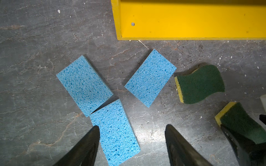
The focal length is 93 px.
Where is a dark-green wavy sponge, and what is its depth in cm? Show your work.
Pixel: (201, 84)
Edges: (177, 92), (221, 76)
Size in the image = √((221 − 177)² + (92 − 76)²) = 47 px
True size ≈ 11.5 cm
Depth = focal length × true size ÷ size in the image = 93 × 11.5 ÷ 47 = 22.8 cm
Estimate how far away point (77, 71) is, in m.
0.223
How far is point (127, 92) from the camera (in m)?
0.238
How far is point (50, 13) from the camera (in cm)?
25.3
